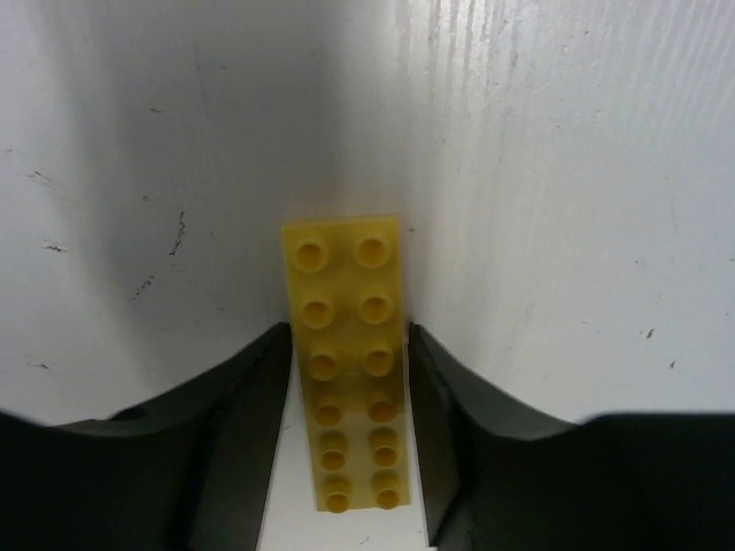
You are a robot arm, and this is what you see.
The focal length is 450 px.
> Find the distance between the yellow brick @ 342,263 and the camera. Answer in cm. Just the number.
12
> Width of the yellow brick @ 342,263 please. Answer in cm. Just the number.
3
